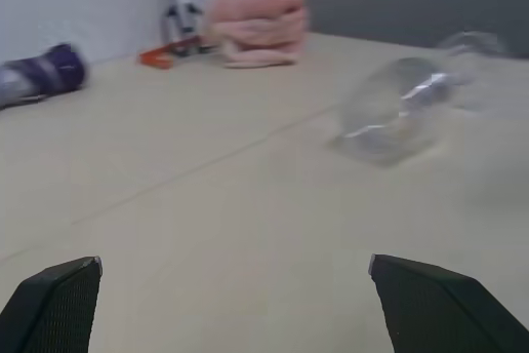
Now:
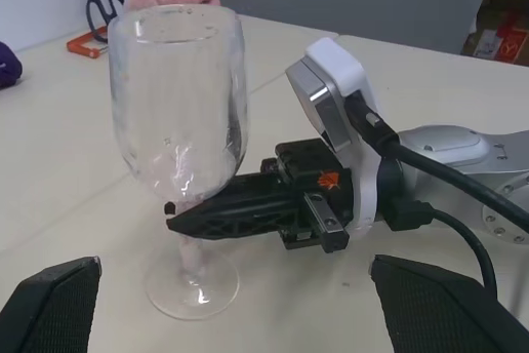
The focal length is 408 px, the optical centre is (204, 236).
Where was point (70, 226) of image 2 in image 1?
[98, 232]
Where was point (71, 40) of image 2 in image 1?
[143, 53]
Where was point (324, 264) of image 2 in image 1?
hidden
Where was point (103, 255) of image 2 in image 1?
[129, 270]
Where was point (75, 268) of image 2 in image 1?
on the gripper
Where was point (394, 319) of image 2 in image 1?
on the gripper
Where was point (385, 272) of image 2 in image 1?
on the gripper
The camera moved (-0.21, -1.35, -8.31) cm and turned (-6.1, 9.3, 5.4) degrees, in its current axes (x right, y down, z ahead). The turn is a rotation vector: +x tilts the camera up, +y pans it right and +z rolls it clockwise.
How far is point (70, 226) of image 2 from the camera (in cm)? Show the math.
Same point in image 1: (98, 232)
Lens distortion: small
Without the rotation = (98, 232) rotated by (6.1, -9.3, -5.4) degrees = (21, 201)
Disparity in x = 21 - 70 = -49 px
Pixels from centre = 21 - 204 = -183 px
Depth = (focal length * move right - pixels from centre * move ahead) / disparity = (408 * (-0.21) - (-183) * (-8.31)) / (-49) = (-85.68 - 1520.73) / (-49) = -1606.41 / (-49) = 32.8 cm
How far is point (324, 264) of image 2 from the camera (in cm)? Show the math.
Same point in image 1: hidden, so can't triangulate
Estimated depth ≈ 29.5 cm
